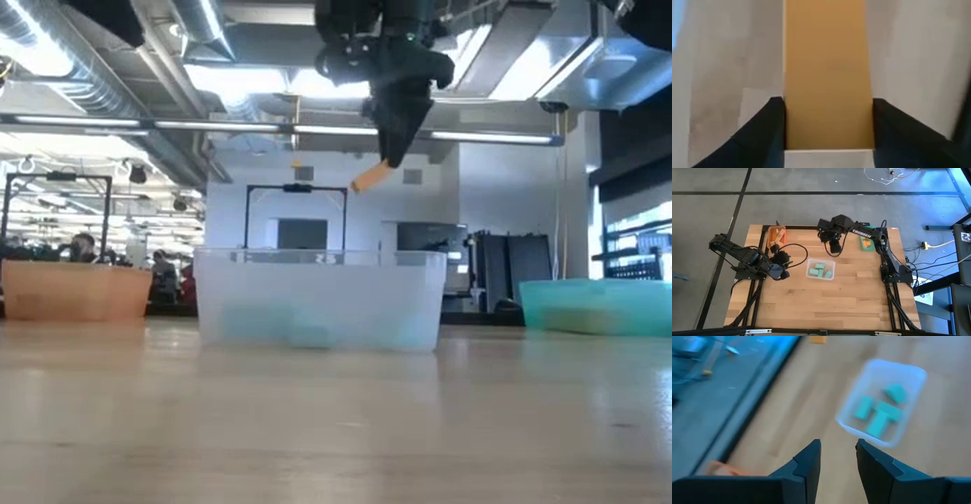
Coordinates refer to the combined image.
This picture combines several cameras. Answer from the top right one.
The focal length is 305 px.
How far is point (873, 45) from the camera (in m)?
0.306
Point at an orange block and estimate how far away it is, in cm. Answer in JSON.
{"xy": [823, 61], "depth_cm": 10.3}
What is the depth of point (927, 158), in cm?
6.3
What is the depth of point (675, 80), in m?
0.289
